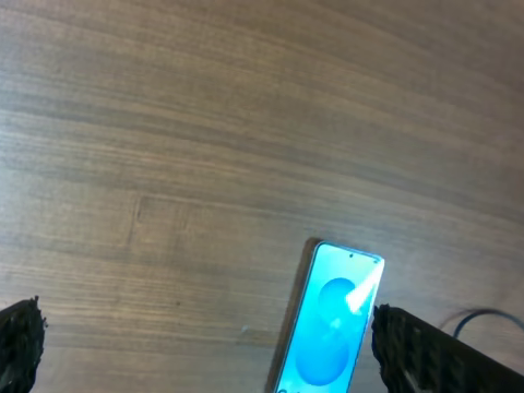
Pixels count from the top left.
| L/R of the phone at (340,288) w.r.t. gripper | right |
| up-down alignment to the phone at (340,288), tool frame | 13 centimeters down |
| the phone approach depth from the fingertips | 17 centimeters |
